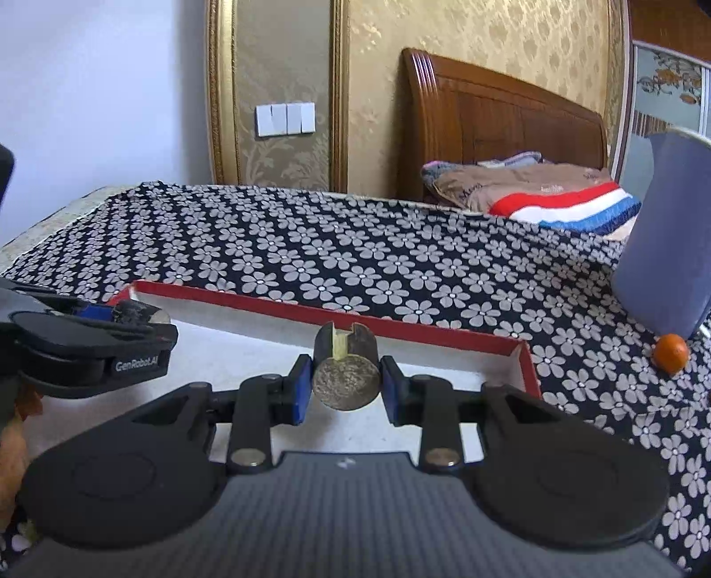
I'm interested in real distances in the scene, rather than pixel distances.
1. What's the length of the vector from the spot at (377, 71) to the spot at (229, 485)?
116.5 centimetres
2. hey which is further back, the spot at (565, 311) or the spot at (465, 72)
the spot at (465, 72)
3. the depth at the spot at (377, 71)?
94.2 centimetres
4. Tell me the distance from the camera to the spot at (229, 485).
4.8 centimetres
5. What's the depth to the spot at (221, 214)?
46.5 centimetres
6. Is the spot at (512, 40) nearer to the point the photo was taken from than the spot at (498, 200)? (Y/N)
N
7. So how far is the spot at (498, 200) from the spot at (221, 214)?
72.7 centimetres
